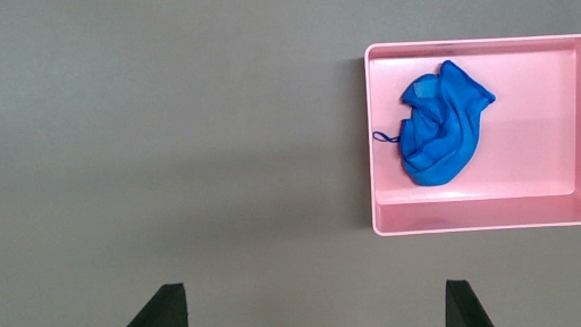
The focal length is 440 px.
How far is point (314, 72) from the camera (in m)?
0.633
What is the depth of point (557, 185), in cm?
65.3
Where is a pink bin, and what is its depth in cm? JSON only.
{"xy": [545, 167], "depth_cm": 64.9}
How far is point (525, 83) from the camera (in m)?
0.634
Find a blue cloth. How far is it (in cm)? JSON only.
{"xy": [439, 136], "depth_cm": 61.7}
